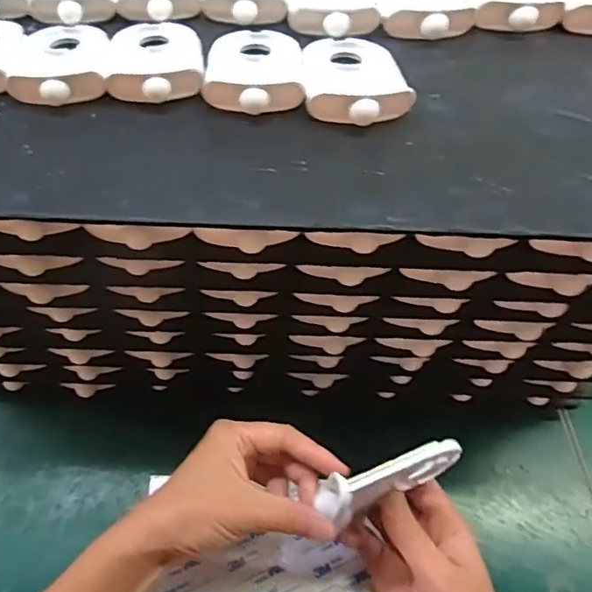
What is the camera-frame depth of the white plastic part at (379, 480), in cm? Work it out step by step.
Edge pixels: (319, 513), (453, 439)
True size across the view ≈ 9.0 cm
Apparent size = √((453 - 319)² + (513 - 439)²) = 153 px
Focal length ≈ 560 px
Distance = focal length · true size / apparent size = 560 · 9.0 / 153 = 32.9 cm
